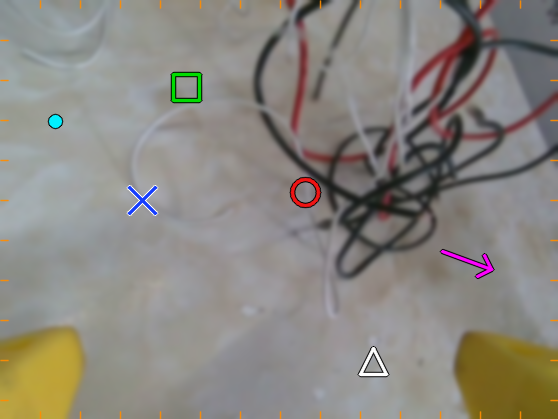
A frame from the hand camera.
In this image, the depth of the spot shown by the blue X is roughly 6.0 inches.
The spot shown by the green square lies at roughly 7.1 inches from the camera.
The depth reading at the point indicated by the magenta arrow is 12.3 inches.
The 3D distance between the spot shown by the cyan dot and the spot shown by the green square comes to 2.5 inches.
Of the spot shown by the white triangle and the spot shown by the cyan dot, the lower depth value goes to the spot shown by the cyan dot.
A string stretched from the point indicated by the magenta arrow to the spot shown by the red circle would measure 7.9 inches.
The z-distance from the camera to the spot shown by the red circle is 8.2 inches.
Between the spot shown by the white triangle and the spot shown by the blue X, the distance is 5.9 inches.
